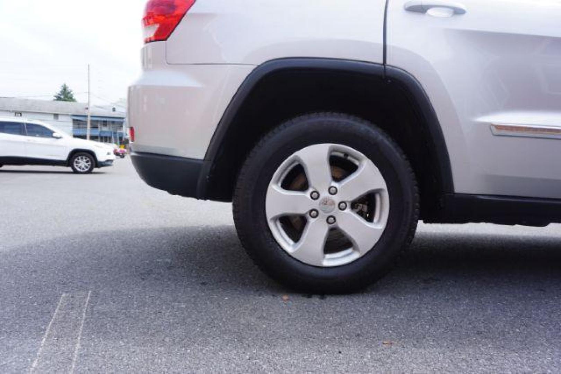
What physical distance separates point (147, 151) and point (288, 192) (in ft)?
2.53

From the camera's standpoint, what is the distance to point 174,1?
2.27 m

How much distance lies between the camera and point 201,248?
10.9ft

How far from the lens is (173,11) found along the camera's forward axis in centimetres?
227

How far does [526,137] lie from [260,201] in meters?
1.34

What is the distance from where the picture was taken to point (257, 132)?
252 centimetres

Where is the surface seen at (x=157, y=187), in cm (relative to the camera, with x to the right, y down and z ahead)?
(-65, 0, 243)

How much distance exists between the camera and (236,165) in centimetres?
253

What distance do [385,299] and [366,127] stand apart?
855mm

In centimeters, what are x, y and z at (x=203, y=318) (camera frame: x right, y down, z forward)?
(-33, 57, 200)

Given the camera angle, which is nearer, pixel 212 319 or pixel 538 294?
pixel 212 319

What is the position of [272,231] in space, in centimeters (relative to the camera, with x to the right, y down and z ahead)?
(-4, 22, 224)

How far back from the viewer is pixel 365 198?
7.86 feet

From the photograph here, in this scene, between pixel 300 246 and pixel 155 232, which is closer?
pixel 300 246

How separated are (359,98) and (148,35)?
1.14 meters

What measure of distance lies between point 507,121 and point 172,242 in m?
2.43

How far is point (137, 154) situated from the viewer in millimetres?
2447

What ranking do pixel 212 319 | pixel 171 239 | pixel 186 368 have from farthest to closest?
pixel 171 239 > pixel 212 319 > pixel 186 368

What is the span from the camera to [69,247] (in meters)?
3.29

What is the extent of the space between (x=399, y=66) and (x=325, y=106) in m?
0.47

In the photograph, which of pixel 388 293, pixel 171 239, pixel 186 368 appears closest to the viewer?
pixel 186 368

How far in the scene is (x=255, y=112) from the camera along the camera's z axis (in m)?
2.42

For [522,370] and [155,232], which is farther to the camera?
[155,232]
